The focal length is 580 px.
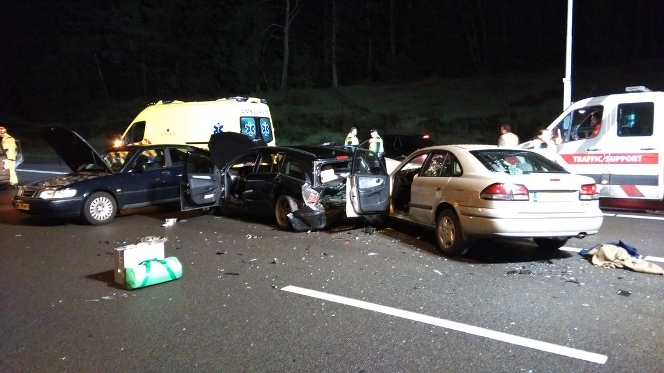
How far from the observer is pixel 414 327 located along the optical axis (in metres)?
4.99

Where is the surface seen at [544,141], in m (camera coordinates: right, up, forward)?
(4.02, 0.85, 10.90)

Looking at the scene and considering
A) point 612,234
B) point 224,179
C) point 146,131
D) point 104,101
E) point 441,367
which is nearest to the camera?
point 441,367

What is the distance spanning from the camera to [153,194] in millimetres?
11273

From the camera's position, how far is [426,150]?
8.43 m

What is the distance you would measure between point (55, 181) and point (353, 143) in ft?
33.1

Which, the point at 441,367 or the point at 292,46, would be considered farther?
the point at 292,46

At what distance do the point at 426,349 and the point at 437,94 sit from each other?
3752cm

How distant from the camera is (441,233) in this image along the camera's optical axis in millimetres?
7672

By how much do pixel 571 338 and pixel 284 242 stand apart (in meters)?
4.89

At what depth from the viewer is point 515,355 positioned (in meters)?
4.37

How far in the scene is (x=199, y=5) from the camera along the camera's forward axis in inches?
2076

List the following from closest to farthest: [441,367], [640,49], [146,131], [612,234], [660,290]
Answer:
1. [441,367]
2. [660,290]
3. [612,234]
4. [146,131]
5. [640,49]

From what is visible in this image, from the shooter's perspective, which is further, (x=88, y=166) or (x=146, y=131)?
(x=146, y=131)

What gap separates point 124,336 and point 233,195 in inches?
238

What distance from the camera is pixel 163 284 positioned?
255 inches

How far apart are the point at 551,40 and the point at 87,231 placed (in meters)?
46.5

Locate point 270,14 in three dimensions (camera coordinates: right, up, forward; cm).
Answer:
(-548, 1527, 5119)

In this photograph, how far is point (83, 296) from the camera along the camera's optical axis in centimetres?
610

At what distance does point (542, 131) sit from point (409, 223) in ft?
13.3

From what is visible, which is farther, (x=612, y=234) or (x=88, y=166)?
(x=88, y=166)

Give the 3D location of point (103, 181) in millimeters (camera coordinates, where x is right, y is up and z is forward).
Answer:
(-4199, 94, 10586)

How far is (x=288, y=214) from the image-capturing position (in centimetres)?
933
